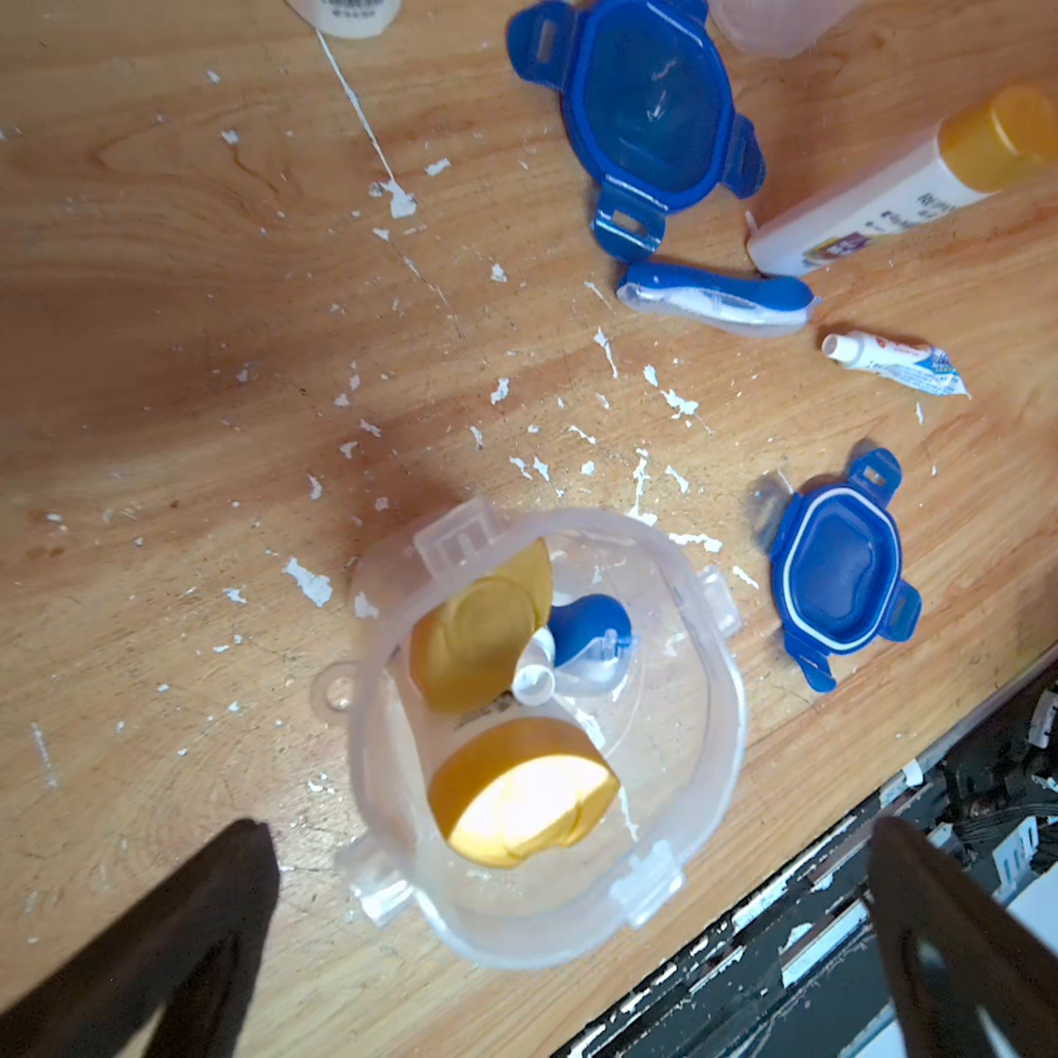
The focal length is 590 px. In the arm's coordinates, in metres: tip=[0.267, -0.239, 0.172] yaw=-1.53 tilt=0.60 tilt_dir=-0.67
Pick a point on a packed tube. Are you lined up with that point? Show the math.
Packed tube: at (534, 681)
Spot straight below the gripper: (507, 766)
Gap right in the picture: about 0.010 m
Gap up in the picture: about 0.014 m
Picture right, in the arm's axes = (cos(yaw), sin(yaw)) = (cos(-1.53), sin(-1.53)) = (0.041, -0.999)
Picture up, in the arm's axes = (-sin(yaw), cos(yaw)) = (0.999, 0.041)
Move = gap right * picture right + gap up * picture up = 0.010 * (0.041, -0.999) + 0.014 * (0.999, 0.041) = (0.014, -0.009) m
Target = tip + move = (0.267, -0.239) + (0.014, -0.009) = (0.281, -0.248) m
Distance to move = sqrt(0.014^2 + (-0.009)^2) = 0.017 m
Lined up (within 0.02 m)? 0.017 < 0.02, so yes
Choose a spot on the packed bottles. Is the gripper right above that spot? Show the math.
Packed bottles: at (519, 806)
Spot straight below the gripper: (507, 766)
Gap right in the picture: about 0.003 m
Gap up in the picture: about -0.009 m
Picture right, in the arm's axes = (cos(yaw), sin(yaw)) = (cos(-1.53), sin(-1.53)) = (0.041, -0.999)
Picture up, in the arm's axes = (-sin(yaw), cos(yaw)) = (0.999, 0.041)
Move = gap right * picture right + gap up * picture up = 0.003 * (0.041, -0.999) + (-0.009) * (0.999, 0.041) = (-0.009, -0.003) m
Target = tip + move = (0.267, -0.239) + (-0.009, -0.003) = (0.258, -0.242) m
Distance to move = sqrt((-0.009)^2 + (-0.003)^2) = 0.009 m
Lined up (within 0.02 m)? 0.009 < 0.02, so yes
